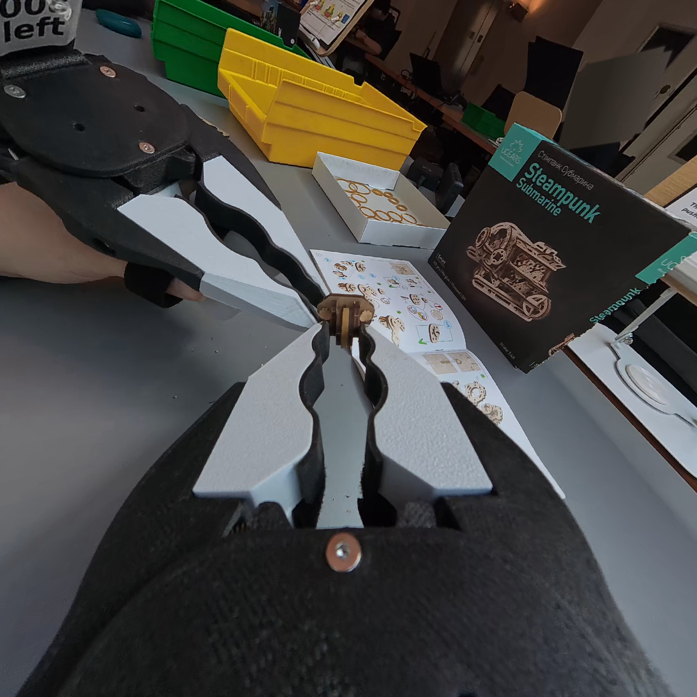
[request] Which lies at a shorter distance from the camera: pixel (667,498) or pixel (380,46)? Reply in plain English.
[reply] That would be pixel (667,498).
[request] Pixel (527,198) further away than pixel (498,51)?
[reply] nope
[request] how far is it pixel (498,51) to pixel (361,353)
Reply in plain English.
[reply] It's about 698.7 centimetres.
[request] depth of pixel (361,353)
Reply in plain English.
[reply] Its depth is about 12.6 centimetres.
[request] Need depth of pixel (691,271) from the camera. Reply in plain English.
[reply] It's about 29.1 centimetres away.
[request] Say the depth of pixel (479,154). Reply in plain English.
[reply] 205.7 centimetres or so.
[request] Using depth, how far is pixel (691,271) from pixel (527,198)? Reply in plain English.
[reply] 17.7 centimetres
